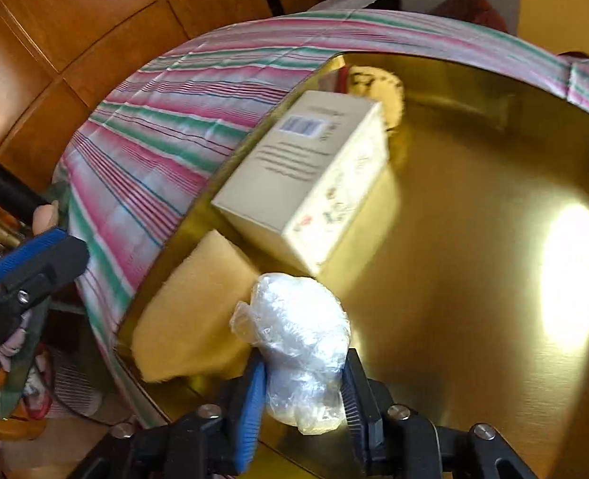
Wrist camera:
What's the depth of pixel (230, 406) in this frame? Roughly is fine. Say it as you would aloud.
Eight centimetres
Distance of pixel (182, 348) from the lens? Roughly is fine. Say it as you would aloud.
Ten centimetres
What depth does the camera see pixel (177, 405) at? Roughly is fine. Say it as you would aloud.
Eleven centimetres
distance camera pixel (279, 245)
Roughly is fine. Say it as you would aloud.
Fourteen centimetres
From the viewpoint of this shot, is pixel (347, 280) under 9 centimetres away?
No
